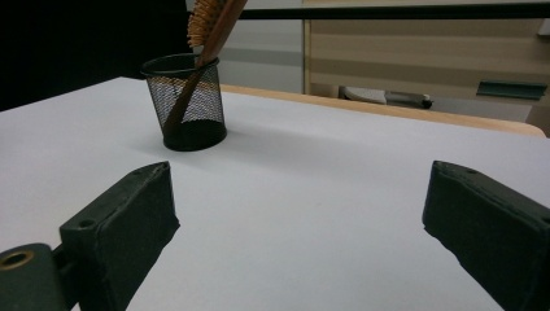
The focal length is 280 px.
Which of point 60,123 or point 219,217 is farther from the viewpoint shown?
point 60,123

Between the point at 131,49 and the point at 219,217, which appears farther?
the point at 131,49

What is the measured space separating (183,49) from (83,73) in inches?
19.66

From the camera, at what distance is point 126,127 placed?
41.2 centimetres

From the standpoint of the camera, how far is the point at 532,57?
42.15 inches

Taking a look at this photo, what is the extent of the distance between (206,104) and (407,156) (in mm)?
231

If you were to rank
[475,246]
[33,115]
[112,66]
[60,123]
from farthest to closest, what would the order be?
[112,66], [33,115], [60,123], [475,246]

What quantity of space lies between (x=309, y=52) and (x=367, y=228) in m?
1.410

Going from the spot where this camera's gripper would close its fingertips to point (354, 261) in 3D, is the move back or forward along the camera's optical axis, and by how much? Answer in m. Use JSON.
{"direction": "forward", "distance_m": 0.081}

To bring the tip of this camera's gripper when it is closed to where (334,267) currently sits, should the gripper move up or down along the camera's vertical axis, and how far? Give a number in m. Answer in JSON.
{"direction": "down", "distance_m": 0.070}

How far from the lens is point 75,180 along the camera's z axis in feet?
0.977

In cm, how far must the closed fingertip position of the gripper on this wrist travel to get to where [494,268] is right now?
6.7

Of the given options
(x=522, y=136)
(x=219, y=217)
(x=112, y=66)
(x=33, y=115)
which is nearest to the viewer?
(x=219, y=217)

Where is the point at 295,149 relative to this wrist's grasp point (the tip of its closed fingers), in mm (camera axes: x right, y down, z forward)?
(16, -13, 220)

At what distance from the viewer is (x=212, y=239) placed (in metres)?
0.218

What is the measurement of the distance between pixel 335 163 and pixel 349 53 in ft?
4.107

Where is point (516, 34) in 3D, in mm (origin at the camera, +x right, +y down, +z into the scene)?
(919, -458, 1060)

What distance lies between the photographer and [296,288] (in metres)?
0.178

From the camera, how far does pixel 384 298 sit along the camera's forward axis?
0.555 ft

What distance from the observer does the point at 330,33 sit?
1391 millimetres

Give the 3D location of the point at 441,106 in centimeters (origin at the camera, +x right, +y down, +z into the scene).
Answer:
(113.8, -32.8, 190.3)

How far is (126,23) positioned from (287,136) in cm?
150.8

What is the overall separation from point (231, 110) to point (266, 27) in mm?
1209

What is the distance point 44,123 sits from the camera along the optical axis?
445mm

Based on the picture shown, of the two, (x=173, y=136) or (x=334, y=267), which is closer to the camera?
(x=334, y=267)

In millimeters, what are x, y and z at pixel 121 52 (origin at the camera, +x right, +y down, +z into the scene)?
(-814, -547, 1490)

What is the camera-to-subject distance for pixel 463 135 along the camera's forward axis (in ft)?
1.115
